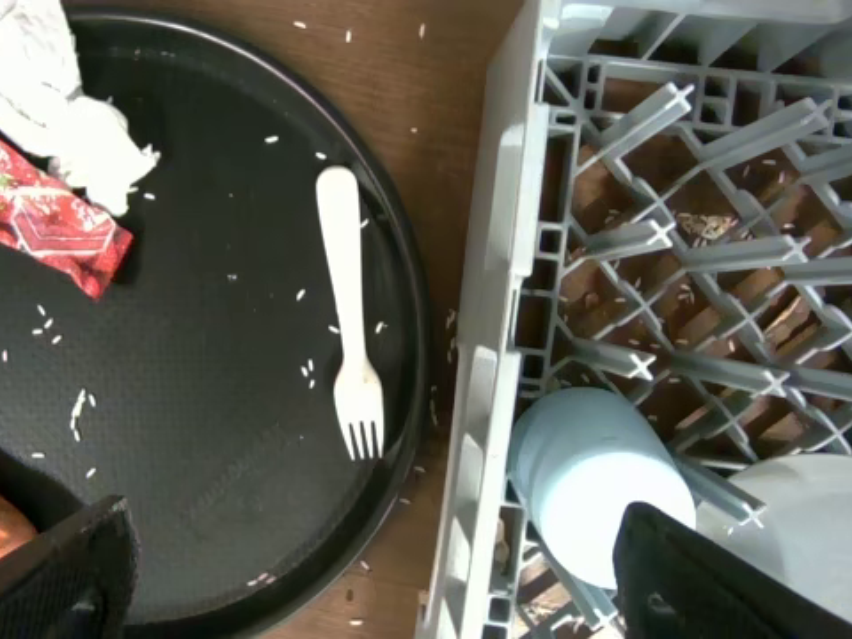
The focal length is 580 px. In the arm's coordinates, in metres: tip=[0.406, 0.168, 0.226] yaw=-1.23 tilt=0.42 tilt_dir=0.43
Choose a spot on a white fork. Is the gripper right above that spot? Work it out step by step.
White fork: at (359, 400)
Going straight down, the gripper lands at: (386, 375)
Gap right in the image ≈ -0.014 m
Gap up in the image ≈ -0.013 m
Image right, in the arm's axes = (cos(yaw), sin(yaw)) = (cos(-1.23), sin(-1.23)) = (0.334, -0.942)
Image up, in the arm's axes = (-sin(yaw), cos(yaw)) = (0.942, 0.334)
Move = gap right × image right + gap up × image up = -0.014 × (0.334, -0.942) + (-0.013) × (0.942, 0.334) = (-0.017, 0.009) m
Target = tip + move = (0.406, 0.168) + (-0.017, 0.009) = (0.389, 0.177) m
Distance to move = √((-0.017)² + 0.009²) = 0.019 m
Lined up (within 0.02 m)? 0.019 < 0.02, so yes
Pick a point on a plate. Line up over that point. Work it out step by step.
Plate: at (208, 428)
Going straight down, the gripper lands at: (386, 375)
Gap right in the image ≈ -0.101 m
Gap up in the image ≈ -0.032 m
Image right, in the arm's axes = (cos(yaw), sin(yaw)) = (cos(-1.23), sin(-1.23)) = (0.334, -0.942)
Image up, in the arm's axes = (-sin(yaw), cos(yaw)) = (0.942, 0.334)
Move = gap right × image right + gap up × image up = -0.101 × (0.334, -0.942) + (-0.032) × (0.942, 0.334) = (-0.064, 0.084) m
Target = tip + move = (0.406, 0.168) + (-0.064, 0.084) = (0.342, 0.252) m
Distance to move = √((-0.064)² + 0.084²) = 0.106 m
Lined up before the move (within 0.02 m)? 0.106 ≥ 0.02, so no
